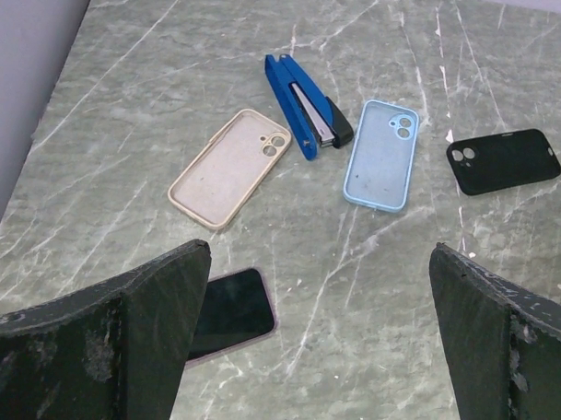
Query: Suppose a robot drags the light blue phone case at (382,156) a little to the right. Relative to the image, is that toward the centre or away from the centre? Return JSON.
Result: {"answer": "away from the centre"}
Query: Turn this photo upside down. Is the gripper then to the right or left of the pink-rimmed phone? Return JSON.
Result: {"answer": "left"}
